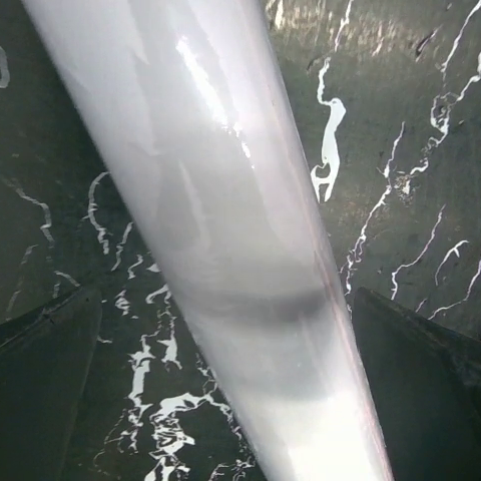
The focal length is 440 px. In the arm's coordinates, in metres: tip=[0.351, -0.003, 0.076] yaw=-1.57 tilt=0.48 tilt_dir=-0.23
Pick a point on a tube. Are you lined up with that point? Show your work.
Tube: at (166, 65)
Where the gripper would land: (225, 296)
Error right in the image ≈ -0.015 m
Error up in the image ≈ 0.074 m
Image right, in the arm's axes = (cos(yaw), sin(yaw)) = (cos(-1.57), sin(-1.57)) = (0.001, -1.000)
Image up, in the arm's axes = (-sin(yaw), cos(yaw)) = (1.000, 0.001)
Move = error right × image right + error up × image up = -0.015 × (0.001, -1.000) + 0.074 × (1.000, 0.001) = (0.074, 0.015) m
New position = tip + move = (0.351, -0.003) + (0.074, 0.015) = (0.425, 0.012) m
Distance to move = √(0.074² + 0.015²) = 0.076 m
Lined up (within 0.02 m)? 0.076 ≥ 0.02, so no
